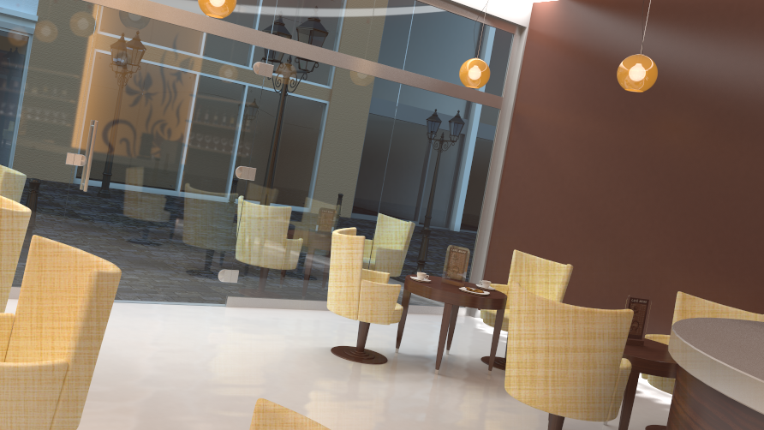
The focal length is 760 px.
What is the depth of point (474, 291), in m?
6.283
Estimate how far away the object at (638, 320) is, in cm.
510.5
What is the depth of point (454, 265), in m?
6.519
